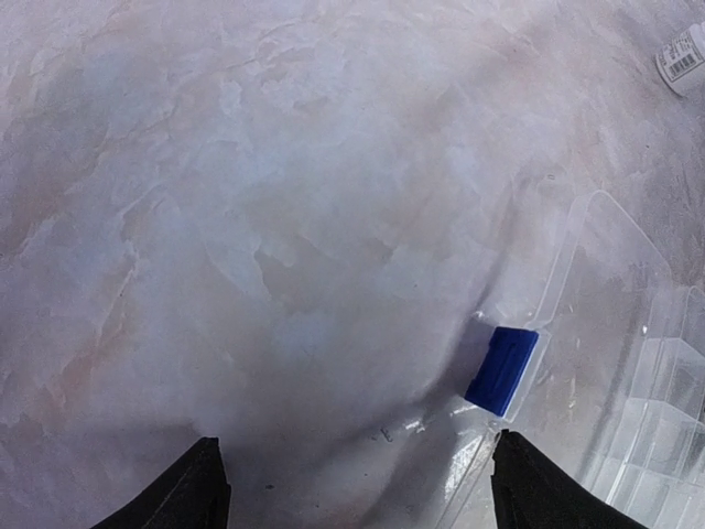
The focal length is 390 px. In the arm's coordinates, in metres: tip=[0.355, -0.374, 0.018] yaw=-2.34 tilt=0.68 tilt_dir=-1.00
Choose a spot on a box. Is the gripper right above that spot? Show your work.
Box: at (635, 364)
Spot straight below the gripper: (352, 448)
Offset right in the picture ≈ 0.117 m
Offset up in the picture ≈ 0.014 m
Picture right, in the arm's axes = (cos(yaw), sin(yaw)) = (cos(-2.34), sin(-2.34)) = (-0.696, -0.718)
Picture up, in the arm's axes = (-sin(yaw), cos(yaw)) = (0.718, -0.696)
Move = offset right × picture right + offset up × picture up = 0.117 × (-0.696, -0.718) + 0.014 × (0.718, -0.696) = (-0.071, -0.094) m
Goal = tip + move = (0.355, -0.374) + (-0.071, -0.094) = (0.284, -0.468) m
Length of the move = √((-0.071)² + (-0.094)²) = 0.118 m
Lined up (within 0.02 m)? 0.118 ≥ 0.02, so no
